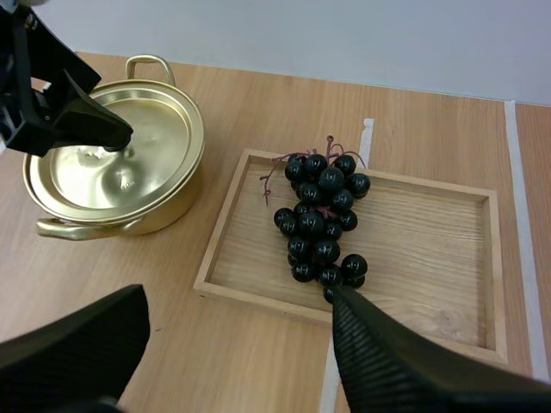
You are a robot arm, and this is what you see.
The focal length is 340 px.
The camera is 12.3 inches above the tabletop.
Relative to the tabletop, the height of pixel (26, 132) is 7.1 inches.
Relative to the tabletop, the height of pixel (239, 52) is 1.1 inches.
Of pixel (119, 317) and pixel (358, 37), pixel (358, 37) is lower.
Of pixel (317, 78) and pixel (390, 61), pixel (390, 61) is higher.
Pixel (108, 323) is 8.6 inches above the tabletop.
